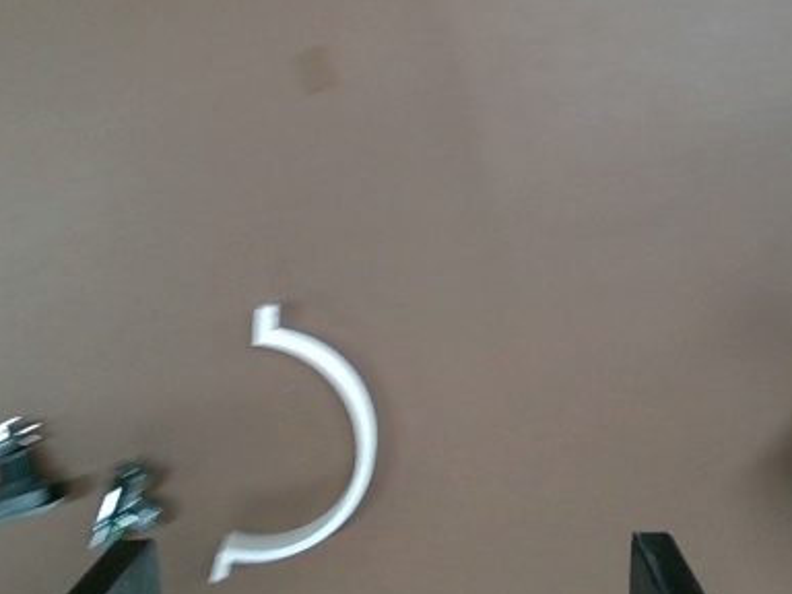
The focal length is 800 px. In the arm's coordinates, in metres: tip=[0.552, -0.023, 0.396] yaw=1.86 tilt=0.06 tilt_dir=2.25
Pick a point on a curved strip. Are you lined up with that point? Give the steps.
Curved strip: pixel (244, 547)
Going straight down, the gripper lands at: (402, 303)
Gap right in the image: about -0.114 m
Gap up in the image: about -0.169 m
Image right, in the arm's axes = (cos(yaw), sin(yaw)) = (cos(1.86), sin(1.86)) = (-0.285, 0.958)
Image up, in the arm's axes = (-sin(yaw), cos(yaw)) = (-0.958, -0.285)
Move = gap right * image right + gap up * image up = -0.114 * (-0.285, 0.958) + (-0.169) * (-0.958, -0.285) = (0.194, -0.061) m
New position = tip + move = (0.552, -0.023) + (0.194, -0.061) = (0.746, -0.084) m
Length of the move = sqrt(0.194^2 + (-0.061)^2) = 0.203 m
Lined up (within 0.02 m)? 0.203 >= 0.02, so no
